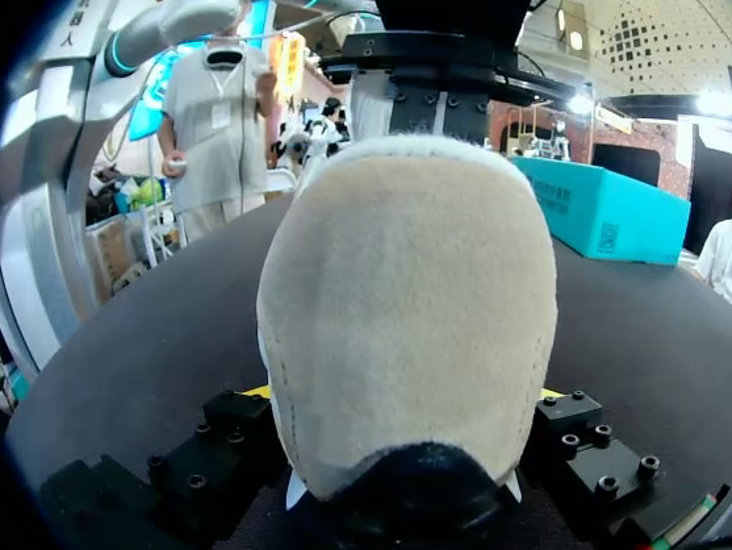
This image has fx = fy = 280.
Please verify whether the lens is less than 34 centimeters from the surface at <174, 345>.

yes

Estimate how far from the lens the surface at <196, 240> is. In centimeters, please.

around 42.7 centimeters

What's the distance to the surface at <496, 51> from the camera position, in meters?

around 0.093 meters

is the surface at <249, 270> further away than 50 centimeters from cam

no

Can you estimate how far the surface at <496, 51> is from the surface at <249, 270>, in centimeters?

around 30.6 centimeters

